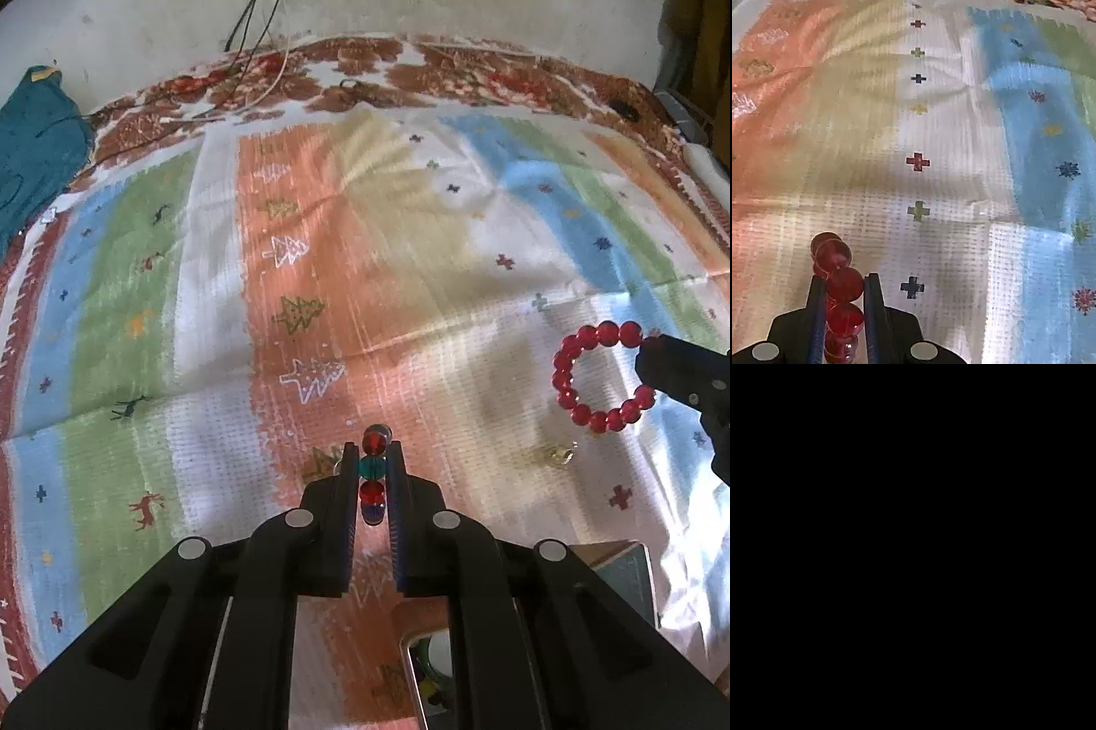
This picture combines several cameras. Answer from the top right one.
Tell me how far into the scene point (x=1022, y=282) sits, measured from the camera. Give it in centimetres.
about 23.5 centimeters

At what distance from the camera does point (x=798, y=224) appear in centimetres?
about 24.2 centimeters

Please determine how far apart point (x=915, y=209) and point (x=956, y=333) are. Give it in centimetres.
about 9.5 centimeters

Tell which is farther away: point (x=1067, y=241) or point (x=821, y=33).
point (x=821, y=33)

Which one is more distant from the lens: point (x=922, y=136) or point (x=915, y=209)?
point (x=922, y=136)

